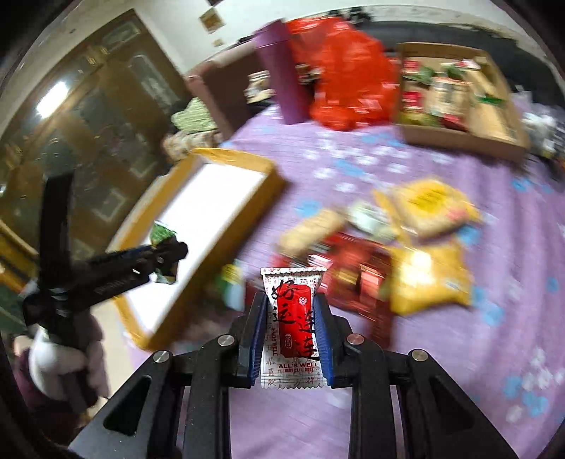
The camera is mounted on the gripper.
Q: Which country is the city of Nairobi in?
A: Nairobi is in Kenya.
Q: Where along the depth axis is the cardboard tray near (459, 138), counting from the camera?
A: 18.3 centimetres
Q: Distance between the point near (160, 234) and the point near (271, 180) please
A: 16.1 centimetres
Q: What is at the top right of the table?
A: A cardboard box of packets
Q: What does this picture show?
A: A black gripper holds a white and red packet above a table with a purple patterned cloth and various packets on it.
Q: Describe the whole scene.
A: A table covered with a purple floral cloth holds yellow, red and other packets, a cardboard box of goods and a red plastic bag. A black gripper in the foreground holds a white and red packet, while another black arm on the left reaches over a white tray with a yellowish rim. A dark panelled door is behind the table on the left.
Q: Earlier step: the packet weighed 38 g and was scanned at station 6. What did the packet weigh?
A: 38 g
